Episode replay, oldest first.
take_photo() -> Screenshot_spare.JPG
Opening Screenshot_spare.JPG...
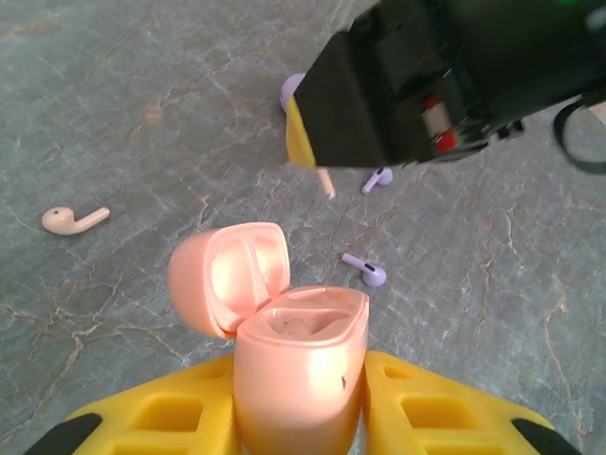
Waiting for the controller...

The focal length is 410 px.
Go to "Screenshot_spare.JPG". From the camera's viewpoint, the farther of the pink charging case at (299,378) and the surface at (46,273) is the surface at (46,273).
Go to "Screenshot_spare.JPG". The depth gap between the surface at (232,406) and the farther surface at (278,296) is 2.6 cm.
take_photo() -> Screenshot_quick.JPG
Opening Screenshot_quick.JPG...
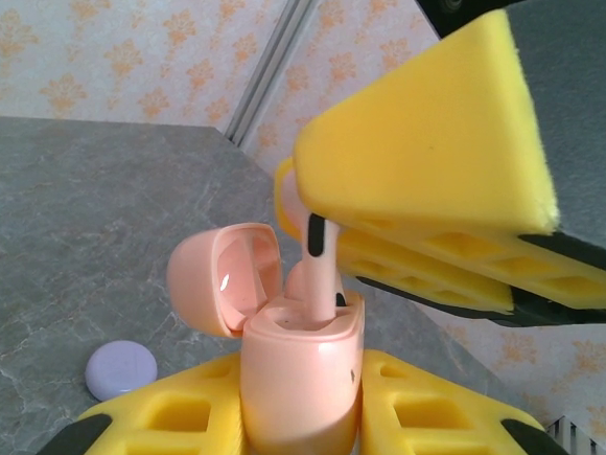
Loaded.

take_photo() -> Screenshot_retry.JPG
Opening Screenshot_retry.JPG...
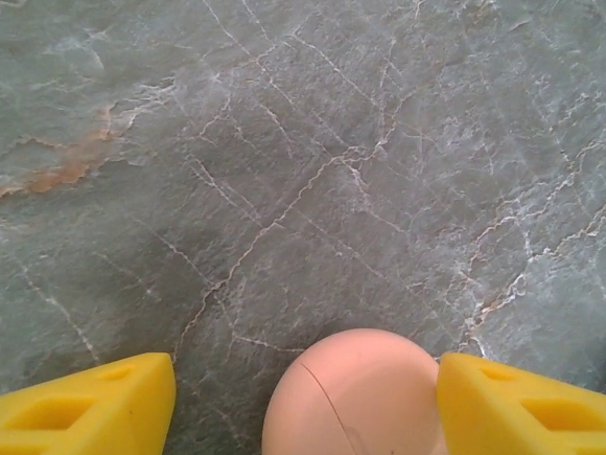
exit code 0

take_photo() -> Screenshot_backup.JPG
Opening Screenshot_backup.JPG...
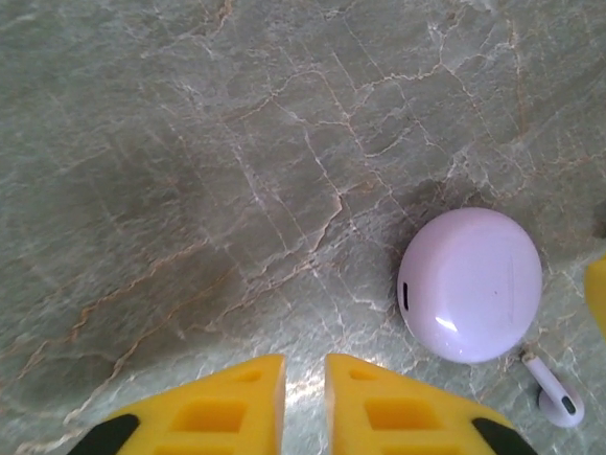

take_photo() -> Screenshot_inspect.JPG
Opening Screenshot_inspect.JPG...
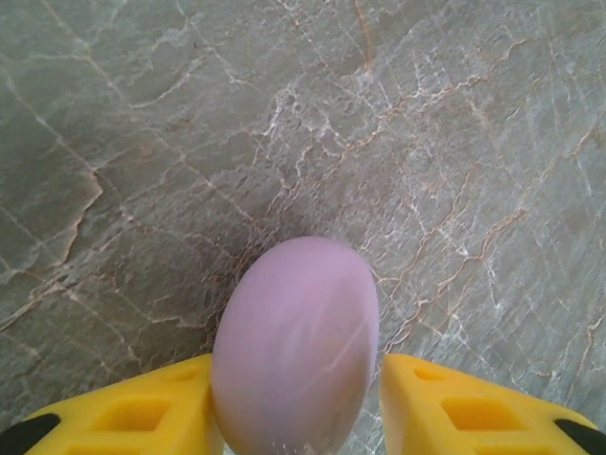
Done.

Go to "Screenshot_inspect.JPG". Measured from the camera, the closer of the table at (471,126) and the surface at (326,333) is the surface at (326,333).
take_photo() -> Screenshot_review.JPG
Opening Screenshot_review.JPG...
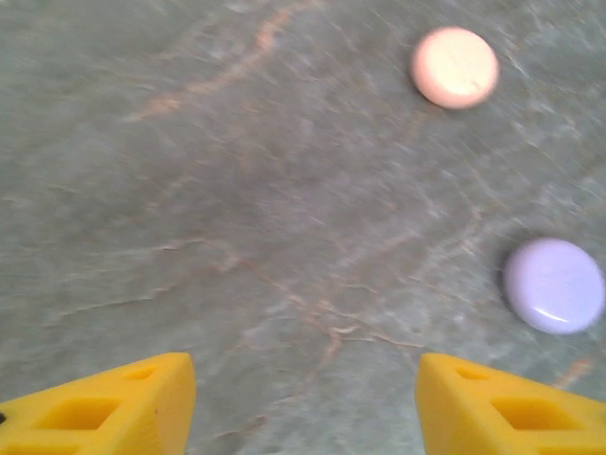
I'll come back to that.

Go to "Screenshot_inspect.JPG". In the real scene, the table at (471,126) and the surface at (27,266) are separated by 13.3 cm, point to point.
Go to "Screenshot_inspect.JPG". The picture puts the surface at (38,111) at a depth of 7.5 cm.
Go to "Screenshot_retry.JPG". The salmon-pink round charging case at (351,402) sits 8.8 cm from the camera.
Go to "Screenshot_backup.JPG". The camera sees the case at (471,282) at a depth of 12.2 cm.
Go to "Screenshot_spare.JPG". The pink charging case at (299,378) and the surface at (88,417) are 3.4 cm apart.
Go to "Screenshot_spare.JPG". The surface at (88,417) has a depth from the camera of 6.4 cm.
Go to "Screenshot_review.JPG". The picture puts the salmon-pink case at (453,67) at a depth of 23.2 cm.
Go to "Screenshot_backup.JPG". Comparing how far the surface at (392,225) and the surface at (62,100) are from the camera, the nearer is the surface at (62,100).
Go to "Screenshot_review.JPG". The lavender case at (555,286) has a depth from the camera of 20.9 cm.
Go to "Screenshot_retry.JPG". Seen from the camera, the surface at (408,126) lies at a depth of 12.4 cm.
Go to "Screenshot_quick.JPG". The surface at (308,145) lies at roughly 7.1 cm from the camera.
